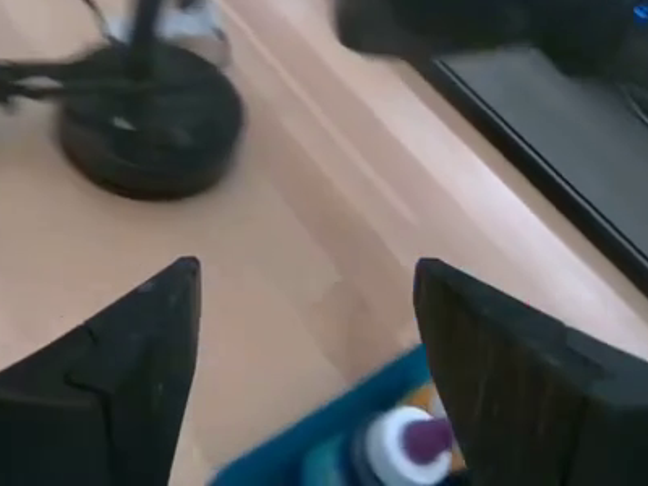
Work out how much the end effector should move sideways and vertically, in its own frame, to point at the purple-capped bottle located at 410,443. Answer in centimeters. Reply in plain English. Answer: It's 4 centimeters right and 10 centimeters down in the gripper's frame.
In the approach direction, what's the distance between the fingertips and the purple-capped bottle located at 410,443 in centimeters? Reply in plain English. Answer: 5 centimeters more.
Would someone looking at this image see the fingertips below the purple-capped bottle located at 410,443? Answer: No.
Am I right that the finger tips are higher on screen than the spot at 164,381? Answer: Yes.
